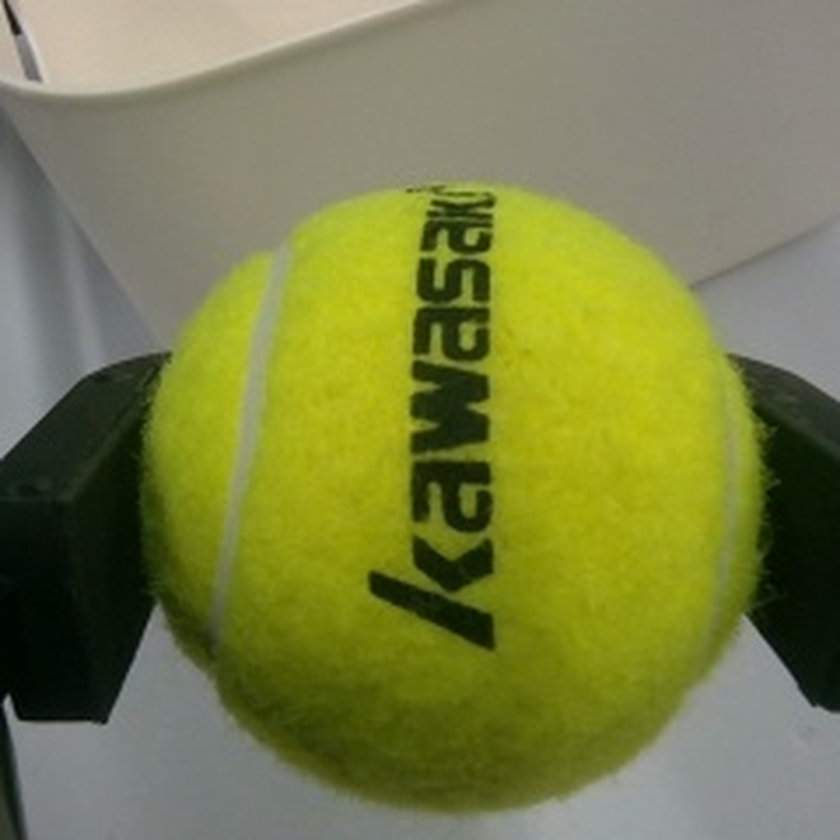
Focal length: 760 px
**Question:** Tell me the width of the yellow-green tennis ball @ (453, 477) in the real world. Use m.
**Answer:** About 0.060m.

**Question:** The yellow-green tennis ball @ (453, 477) is how far from the camera in m?
**Answer:** About 0.065m.

